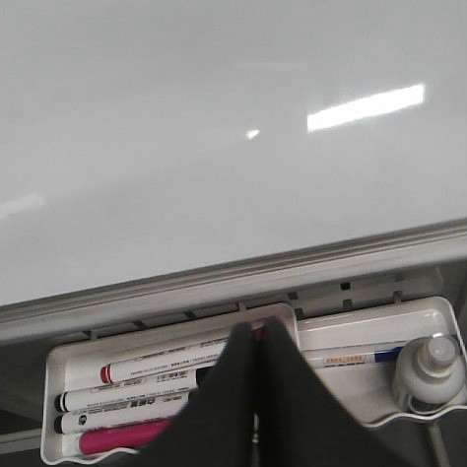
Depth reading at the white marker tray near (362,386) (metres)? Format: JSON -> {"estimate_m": 0.364}
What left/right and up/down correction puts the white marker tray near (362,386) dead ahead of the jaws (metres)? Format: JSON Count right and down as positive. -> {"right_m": 0.076, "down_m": 0.170}
